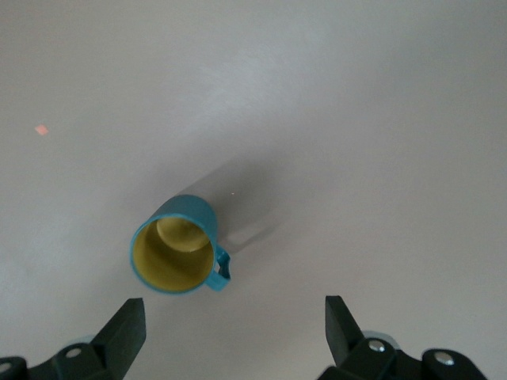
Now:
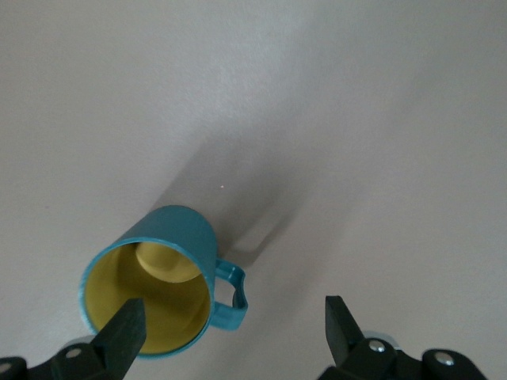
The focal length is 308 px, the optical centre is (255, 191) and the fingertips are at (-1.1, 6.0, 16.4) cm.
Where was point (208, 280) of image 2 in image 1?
[213, 248]
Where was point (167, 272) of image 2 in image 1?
[180, 243]
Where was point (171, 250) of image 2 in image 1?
[190, 224]
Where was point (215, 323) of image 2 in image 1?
[207, 283]
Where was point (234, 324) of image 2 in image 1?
[219, 287]
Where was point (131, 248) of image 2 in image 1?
[158, 224]
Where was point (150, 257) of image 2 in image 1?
[171, 231]
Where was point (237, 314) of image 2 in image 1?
[223, 281]
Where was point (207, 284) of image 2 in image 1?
[213, 250]
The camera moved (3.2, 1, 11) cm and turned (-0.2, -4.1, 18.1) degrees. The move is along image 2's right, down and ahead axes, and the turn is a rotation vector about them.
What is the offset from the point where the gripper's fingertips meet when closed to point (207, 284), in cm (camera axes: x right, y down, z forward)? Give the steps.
In image 1: (213, 250)
Lens distortion: small
Corrected for the turn = (213, 250) rotated by (0.2, 4.1, -18.1) degrees = (255, 255)
Shift in x = 255 - 207 = 48 px
Pixels from centre = 255 - 255 = 0 px
Depth = (focal length * move right - pixels from centre * move ahead) / shift = (308 * 3.2 - 0 * 11) / 48 = (985.6 - 0) / 48 = 985.6 / 48 = 20.5 cm
Right of the camera = (x - centre x) * depth / focal length = (207 - 255) * 20.5 / 308 = -3.2 cm
Down from the camera = (y - centre y) * depth / focal length = (284 - 191) * 20.5 / 308 = 6.2 cm
Offset = (right, down, depth) - fingertips = (-3.2, 6.2, 20.5) - (-1.1, 6.0, 16.4) = (-2.1, 0.2, 4.1) cm
Would the fingertips close on that exact spot? no
